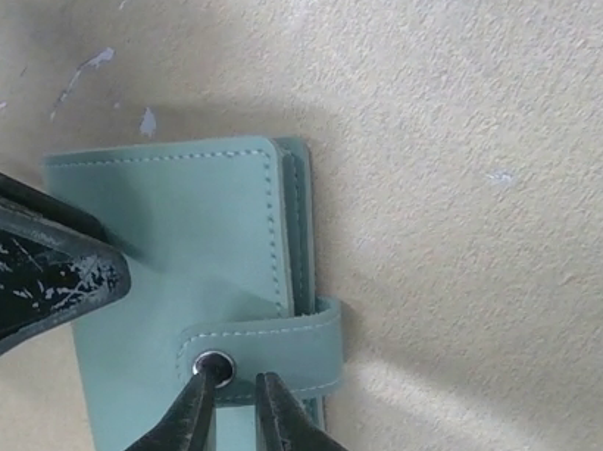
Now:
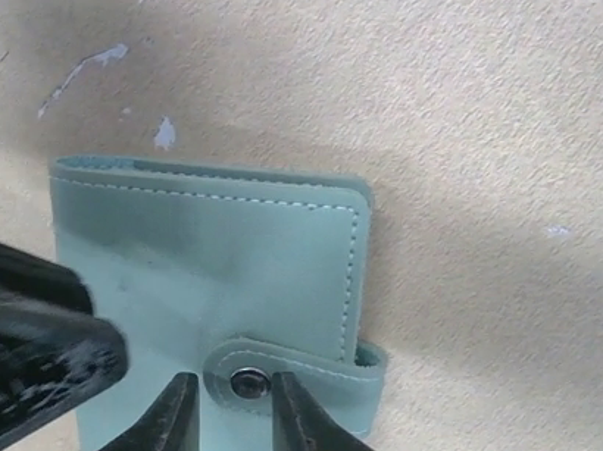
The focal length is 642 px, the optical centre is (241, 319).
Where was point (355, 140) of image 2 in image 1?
[303, 108]
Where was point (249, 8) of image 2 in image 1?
[204, 1]
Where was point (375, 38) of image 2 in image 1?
[309, 13]
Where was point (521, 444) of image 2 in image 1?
[499, 409]
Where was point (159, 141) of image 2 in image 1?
[144, 129]
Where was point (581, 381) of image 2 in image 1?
[549, 336]
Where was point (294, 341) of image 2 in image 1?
[254, 298]
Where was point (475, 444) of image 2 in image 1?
[454, 411]
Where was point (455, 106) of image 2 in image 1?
[386, 65]
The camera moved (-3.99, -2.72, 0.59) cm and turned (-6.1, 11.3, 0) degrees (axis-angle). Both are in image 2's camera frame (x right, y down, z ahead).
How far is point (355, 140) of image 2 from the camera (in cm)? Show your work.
In image 1: (303, 108)
Lens distortion: small
Corrected for the turn = (303, 108) rotated by (6.1, -11.3, 0) degrees = (176, 29)
Disparity in x = 176 − 355 = -179 px
Pixels from centre = 176 − 241 = -65 px
Depth = (focal length × move right − pixels from centre × move ahead) / disparity = (642 × (-3.99) − (-65) × 0.59) / (-179) = (-2561.58 − (-38.35)) / (-179) = -2523.23 / (-179) = 14.1 cm
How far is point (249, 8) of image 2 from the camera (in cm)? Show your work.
In image 1: (204, 1)
Lens distortion: small
Corrected for the turn = (204, 1) rotated by (6.1, -11.3, 0) degrees = (67, -102)
Disparity in x = 67 − 249 = -182 px
Pixels from centre = 67 − 241 = -174 px
Depth = (focal length × move right − pixels from centre × move ahead) / disparity = (642 × (-3.99) − (-174) × 0.59) / (-182) = (-2561.58 − (-102.66)) / (-182) = -2458.92 / (-182) = 13.5 cm
